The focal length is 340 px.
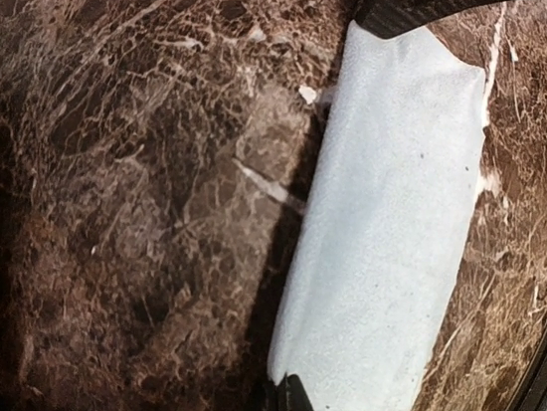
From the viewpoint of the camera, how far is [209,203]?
92mm

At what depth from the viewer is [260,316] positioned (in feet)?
0.31

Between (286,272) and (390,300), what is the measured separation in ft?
0.13

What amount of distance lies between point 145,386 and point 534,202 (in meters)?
0.18

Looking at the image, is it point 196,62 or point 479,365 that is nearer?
point 196,62

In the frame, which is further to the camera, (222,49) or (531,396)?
(531,396)

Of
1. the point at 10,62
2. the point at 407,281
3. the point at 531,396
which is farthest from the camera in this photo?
the point at 531,396

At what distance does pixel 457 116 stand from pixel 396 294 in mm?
71

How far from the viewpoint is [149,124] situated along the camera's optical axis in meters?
0.09

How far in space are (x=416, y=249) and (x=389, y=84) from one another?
57 millimetres

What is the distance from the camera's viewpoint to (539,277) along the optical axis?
0.13 metres

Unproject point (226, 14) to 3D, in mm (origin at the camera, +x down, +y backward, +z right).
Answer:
(-59, -94, -15)

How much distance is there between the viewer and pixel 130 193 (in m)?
0.09

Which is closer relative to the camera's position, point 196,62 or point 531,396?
point 196,62

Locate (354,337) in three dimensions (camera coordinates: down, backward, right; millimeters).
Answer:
(43, -103, 26)

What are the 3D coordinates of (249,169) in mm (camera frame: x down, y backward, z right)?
(-10, -95, -7)

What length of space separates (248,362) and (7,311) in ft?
0.24

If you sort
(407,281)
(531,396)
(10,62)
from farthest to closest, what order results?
(531,396)
(407,281)
(10,62)

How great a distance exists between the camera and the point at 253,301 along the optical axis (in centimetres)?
9.5

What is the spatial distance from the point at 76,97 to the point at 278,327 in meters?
0.09

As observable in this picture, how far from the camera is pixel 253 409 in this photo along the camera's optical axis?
7.2 centimetres

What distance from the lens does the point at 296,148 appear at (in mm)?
99

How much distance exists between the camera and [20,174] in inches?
3.05
